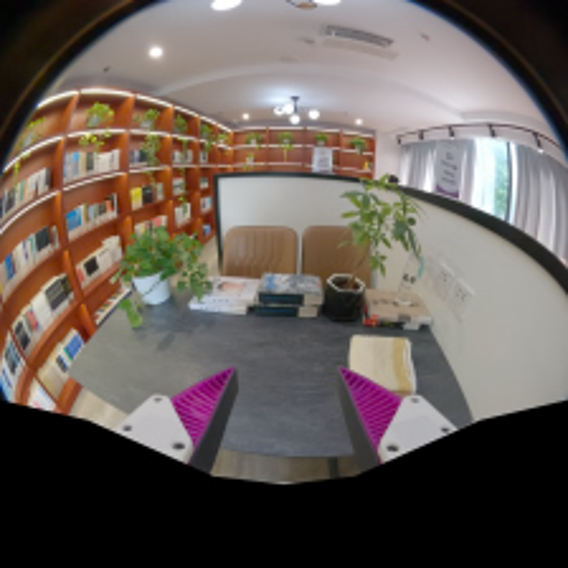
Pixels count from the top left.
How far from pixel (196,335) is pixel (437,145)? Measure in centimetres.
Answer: 107.1 centimetres
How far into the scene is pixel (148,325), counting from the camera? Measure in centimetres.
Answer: 64.5 centimetres
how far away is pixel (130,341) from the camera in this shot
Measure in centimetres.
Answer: 57.0 centimetres
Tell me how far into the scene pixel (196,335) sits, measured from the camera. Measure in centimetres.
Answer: 62.3 centimetres
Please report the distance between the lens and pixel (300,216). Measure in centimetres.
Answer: 166.6 centimetres
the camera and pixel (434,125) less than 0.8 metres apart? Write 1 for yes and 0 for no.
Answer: 0
